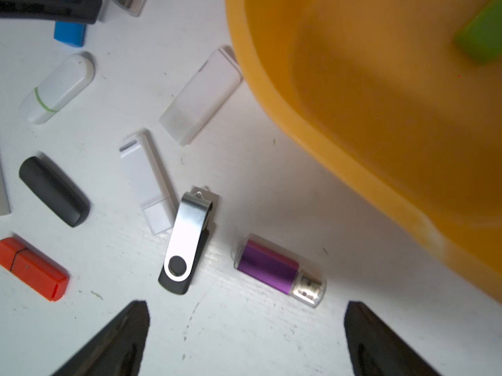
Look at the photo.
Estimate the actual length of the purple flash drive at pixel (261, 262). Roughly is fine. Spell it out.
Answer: two inches
